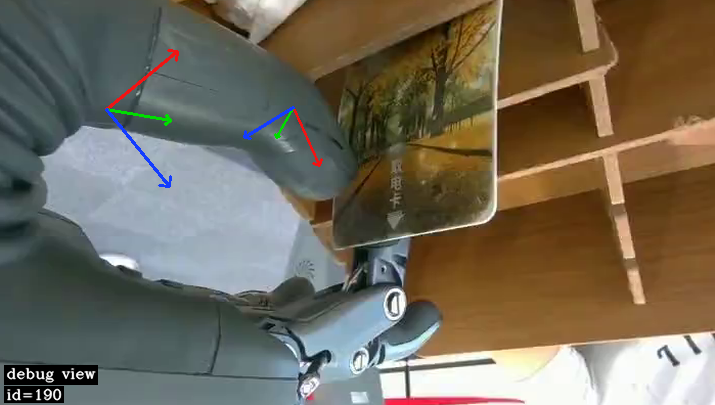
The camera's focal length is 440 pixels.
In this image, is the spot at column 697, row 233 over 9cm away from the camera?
Yes
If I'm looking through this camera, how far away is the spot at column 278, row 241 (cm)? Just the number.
254
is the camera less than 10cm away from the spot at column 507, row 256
No
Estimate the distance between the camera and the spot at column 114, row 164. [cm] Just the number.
176
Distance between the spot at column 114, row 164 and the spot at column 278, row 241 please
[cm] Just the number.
101
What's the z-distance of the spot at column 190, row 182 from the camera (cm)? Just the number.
190
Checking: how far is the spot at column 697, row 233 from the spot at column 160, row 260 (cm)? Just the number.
300
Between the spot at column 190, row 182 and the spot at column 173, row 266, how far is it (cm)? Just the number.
124
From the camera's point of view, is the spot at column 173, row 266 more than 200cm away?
Yes
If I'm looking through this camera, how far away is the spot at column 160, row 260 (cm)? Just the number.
280
